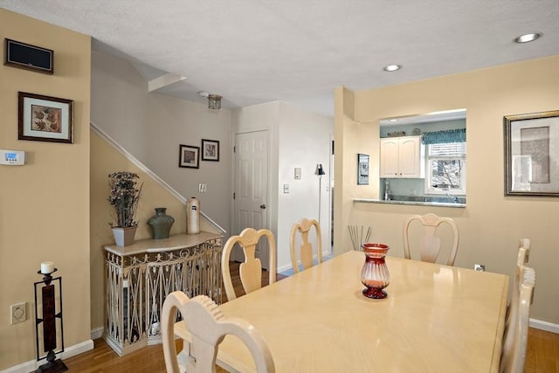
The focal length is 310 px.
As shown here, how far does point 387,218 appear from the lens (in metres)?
3.55

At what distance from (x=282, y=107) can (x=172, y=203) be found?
212cm

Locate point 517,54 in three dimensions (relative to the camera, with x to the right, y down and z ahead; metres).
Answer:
(2.02, -1.12, 2.62)

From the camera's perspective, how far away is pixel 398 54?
2.64 meters

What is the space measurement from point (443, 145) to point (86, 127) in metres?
5.23

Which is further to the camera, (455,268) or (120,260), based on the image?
(120,260)

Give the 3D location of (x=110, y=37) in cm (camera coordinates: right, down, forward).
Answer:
(-129, -113, 235)

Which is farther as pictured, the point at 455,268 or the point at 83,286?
the point at 83,286

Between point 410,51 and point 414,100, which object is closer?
point 410,51

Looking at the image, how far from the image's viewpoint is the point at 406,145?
532 centimetres

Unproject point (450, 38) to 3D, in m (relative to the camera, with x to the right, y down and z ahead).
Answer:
(1.30, -1.12, 2.34)

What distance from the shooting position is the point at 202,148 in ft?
14.7

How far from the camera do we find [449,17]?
2027 mm

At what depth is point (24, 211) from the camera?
2064 millimetres

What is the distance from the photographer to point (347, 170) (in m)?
3.64

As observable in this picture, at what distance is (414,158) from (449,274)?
150 inches

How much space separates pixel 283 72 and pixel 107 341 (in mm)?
2831

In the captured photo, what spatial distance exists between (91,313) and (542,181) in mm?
4007

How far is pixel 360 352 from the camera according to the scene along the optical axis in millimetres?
1007

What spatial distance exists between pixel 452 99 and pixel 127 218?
3.29 metres

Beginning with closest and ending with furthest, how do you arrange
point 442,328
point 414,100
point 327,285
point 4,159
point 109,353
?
point 442,328
point 327,285
point 4,159
point 109,353
point 414,100

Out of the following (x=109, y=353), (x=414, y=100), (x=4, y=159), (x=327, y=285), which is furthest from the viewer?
(x=414, y=100)

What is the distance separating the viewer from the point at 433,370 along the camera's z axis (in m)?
0.91
